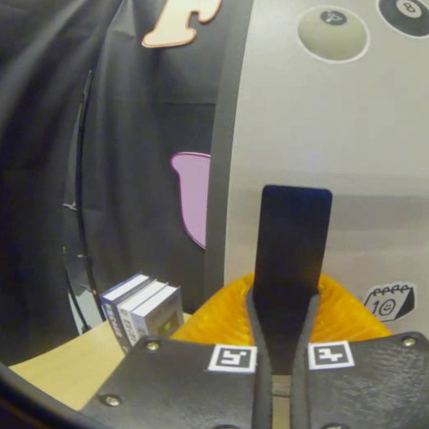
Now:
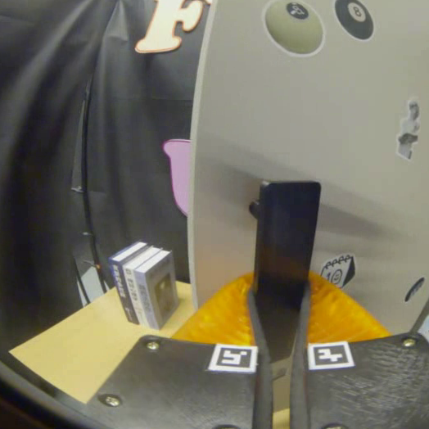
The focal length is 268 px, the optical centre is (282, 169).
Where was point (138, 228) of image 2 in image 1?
[141, 255]
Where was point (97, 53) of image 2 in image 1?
[98, 49]
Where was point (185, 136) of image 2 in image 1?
[200, 149]
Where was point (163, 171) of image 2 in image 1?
[171, 189]
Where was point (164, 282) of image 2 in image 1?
[169, 322]
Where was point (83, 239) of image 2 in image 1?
[78, 262]
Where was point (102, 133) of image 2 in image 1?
[100, 141]
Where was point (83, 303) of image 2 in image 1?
[79, 329]
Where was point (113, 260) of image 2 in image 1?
[105, 298]
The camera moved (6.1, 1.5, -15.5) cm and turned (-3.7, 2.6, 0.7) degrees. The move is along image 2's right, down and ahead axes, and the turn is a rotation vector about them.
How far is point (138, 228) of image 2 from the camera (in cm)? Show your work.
Match in image 1: (141, 255)
Lens distortion: too large to triangulate
Depth ≈ 87.0 cm
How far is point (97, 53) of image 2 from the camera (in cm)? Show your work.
Match in image 1: (98, 49)
Lens distortion: too large to triangulate
Depth ≈ 76.1 cm
